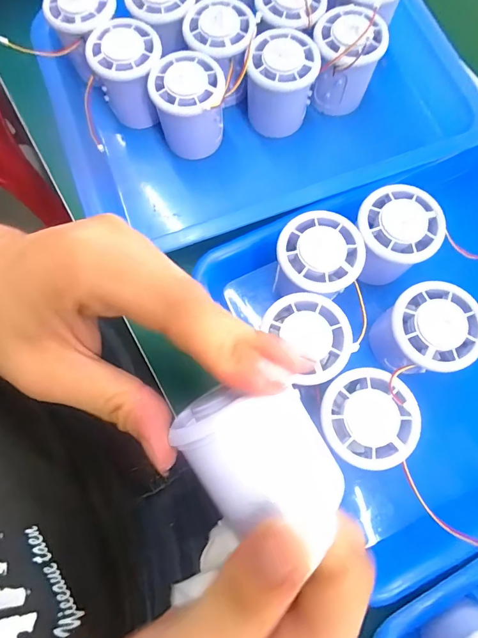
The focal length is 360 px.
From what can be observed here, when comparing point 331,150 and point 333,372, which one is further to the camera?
point 331,150

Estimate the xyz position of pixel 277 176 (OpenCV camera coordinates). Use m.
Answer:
(0.038, -0.144, 0.368)

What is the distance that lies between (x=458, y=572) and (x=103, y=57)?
0.424 meters

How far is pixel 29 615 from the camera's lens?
0.225 m

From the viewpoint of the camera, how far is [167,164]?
35.8 cm

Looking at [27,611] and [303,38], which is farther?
[303,38]

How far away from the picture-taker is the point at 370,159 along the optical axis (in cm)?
36.5

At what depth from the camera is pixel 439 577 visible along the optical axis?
21.8 cm

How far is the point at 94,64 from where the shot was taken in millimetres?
276

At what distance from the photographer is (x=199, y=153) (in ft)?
1.041

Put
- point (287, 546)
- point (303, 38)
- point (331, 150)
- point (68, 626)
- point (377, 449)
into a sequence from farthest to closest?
point (331, 150)
point (303, 38)
point (68, 626)
point (377, 449)
point (287, 546)

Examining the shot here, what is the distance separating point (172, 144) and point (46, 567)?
0.324m

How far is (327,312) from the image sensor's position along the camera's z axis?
228mm

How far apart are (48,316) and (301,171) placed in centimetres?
30.6

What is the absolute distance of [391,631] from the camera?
21.3cm

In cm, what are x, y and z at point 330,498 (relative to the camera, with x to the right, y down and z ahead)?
(3.4, 6.8, 13.7)

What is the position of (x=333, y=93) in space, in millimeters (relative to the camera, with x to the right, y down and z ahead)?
(79, -188, 303)

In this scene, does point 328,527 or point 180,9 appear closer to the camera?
point 328,527

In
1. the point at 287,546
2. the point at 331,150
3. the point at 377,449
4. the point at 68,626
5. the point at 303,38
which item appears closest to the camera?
the point at 287,546

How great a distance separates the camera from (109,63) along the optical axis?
273 millimetres

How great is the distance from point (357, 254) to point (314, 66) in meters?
0.153

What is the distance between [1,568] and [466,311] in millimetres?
331

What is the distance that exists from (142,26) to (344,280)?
0.830 ft
